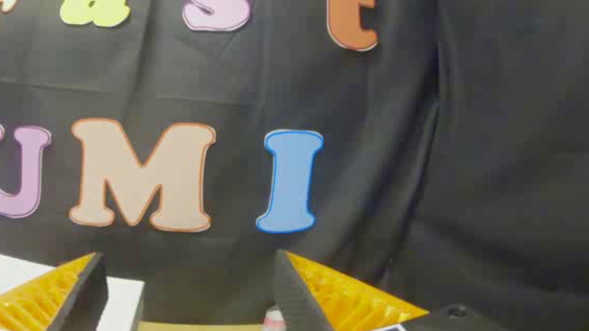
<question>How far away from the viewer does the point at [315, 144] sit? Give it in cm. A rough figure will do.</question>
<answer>Approx. 88 centimetres.</answer>
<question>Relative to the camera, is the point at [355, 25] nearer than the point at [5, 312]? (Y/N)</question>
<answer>N.</answer>
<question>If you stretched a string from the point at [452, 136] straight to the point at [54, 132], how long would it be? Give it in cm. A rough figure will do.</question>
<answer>Approx. 108 centimetres.</answer>
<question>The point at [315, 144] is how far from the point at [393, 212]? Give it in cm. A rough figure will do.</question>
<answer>Approx. 34 centimetres.</answer>
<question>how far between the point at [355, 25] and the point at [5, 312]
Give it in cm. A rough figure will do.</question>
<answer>Approx. 101 centimetres.</answer>
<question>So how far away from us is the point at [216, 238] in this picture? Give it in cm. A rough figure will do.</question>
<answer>Approx. 82 centimetres.</answer>
